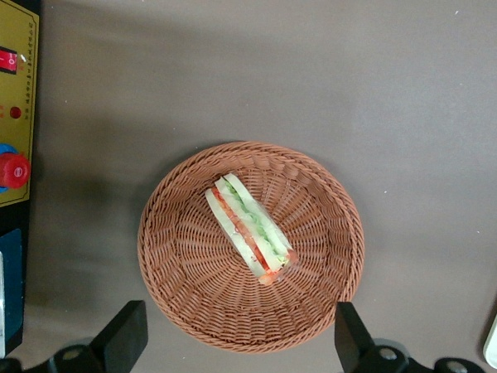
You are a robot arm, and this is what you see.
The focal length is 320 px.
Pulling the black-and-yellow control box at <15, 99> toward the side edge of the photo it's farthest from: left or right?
Right.
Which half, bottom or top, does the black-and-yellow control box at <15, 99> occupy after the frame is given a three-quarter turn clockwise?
Bottom.
